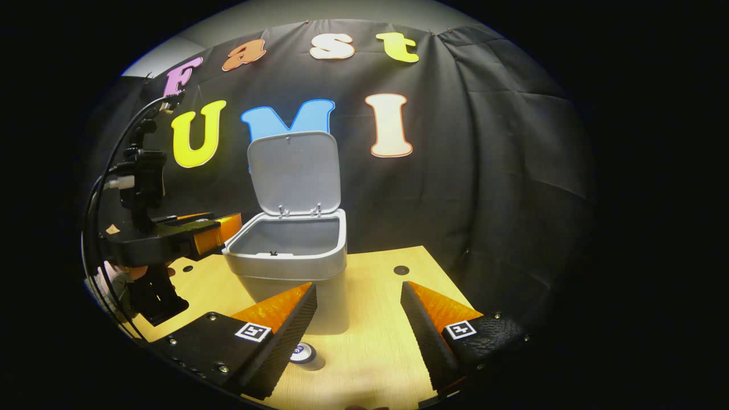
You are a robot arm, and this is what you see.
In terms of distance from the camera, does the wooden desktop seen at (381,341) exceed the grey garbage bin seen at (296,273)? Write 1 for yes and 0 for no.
1
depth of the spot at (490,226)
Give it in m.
around 0.611m
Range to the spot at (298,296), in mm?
around 115mm
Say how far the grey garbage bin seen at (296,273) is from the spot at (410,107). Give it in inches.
around 28.2in
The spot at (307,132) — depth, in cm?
around 31.0cm
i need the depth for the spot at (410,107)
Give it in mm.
around 586mm
